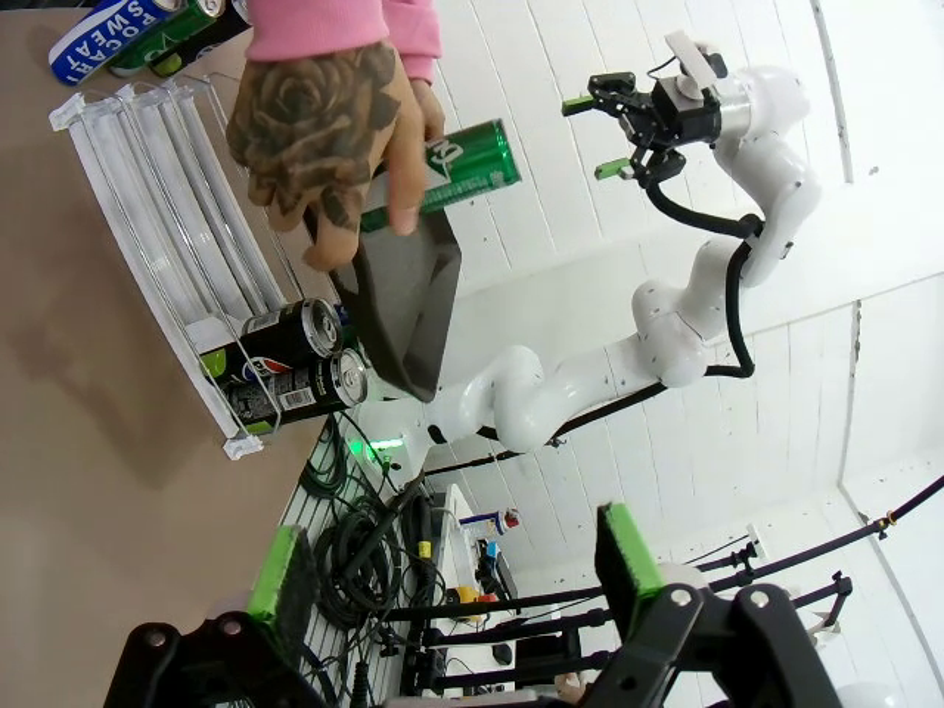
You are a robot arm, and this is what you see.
Tell me if the Pepsi can at (280, 339) would slide into a 10 centimeters opening without touching the sides.
Answer:
yes
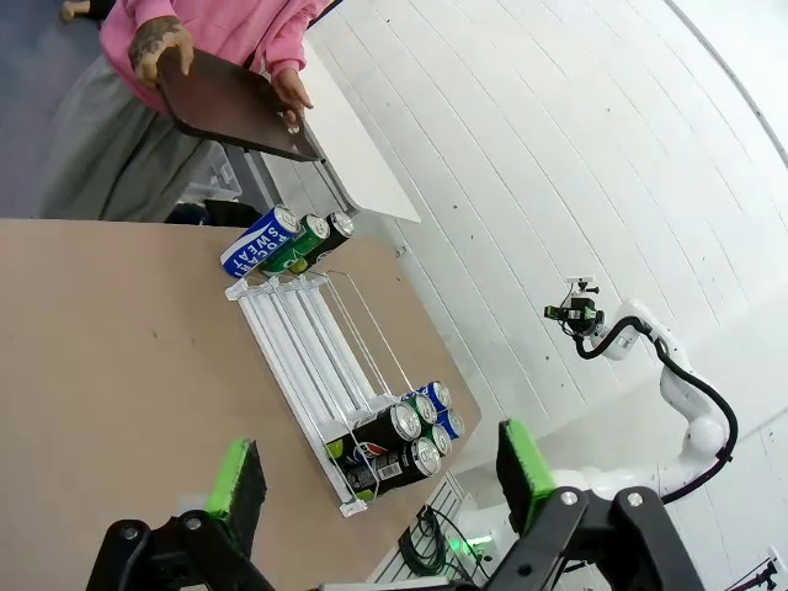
Tell me if the blue can at (275, 228) would slide into a 13 centimeters opening without touching the sides.
Answer:
yes
